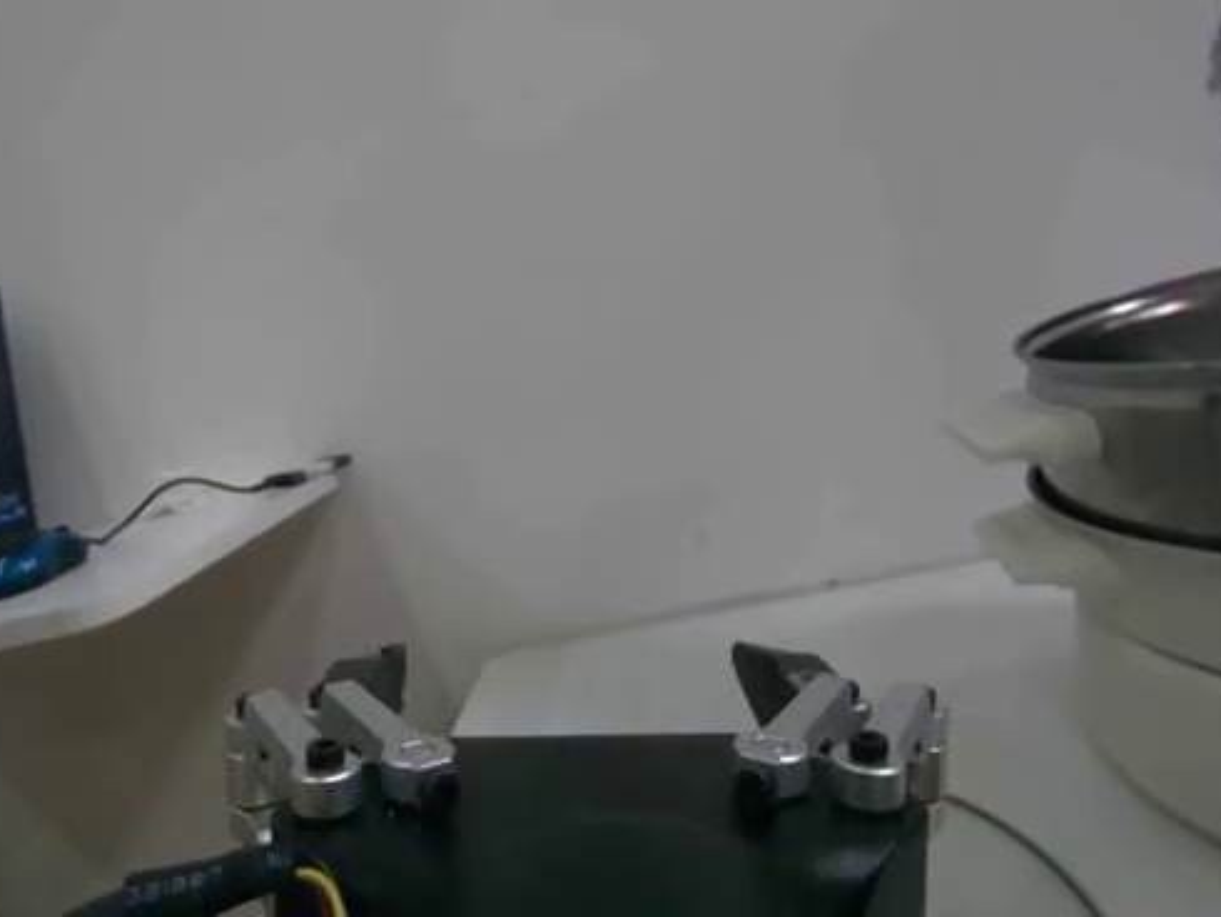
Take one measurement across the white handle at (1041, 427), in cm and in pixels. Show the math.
Real size ≈ 6.5 cm
Edges: (950, 423), (1097, 430)
Size in the image = √((1097 − 950)² + (430 − 423)²) = 147 px
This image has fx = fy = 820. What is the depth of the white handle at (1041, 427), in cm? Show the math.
Depth = focal length × real size / size in the image = 820 × 6.5 / 147 = 36.3 cm
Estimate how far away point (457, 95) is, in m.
0.688
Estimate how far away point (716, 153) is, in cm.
66.2
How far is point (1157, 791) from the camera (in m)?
0.367
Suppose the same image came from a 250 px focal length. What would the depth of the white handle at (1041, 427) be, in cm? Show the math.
Depth = focal length × real size / size in the image = 250 × 6.5 / 147 = 11.1 cm
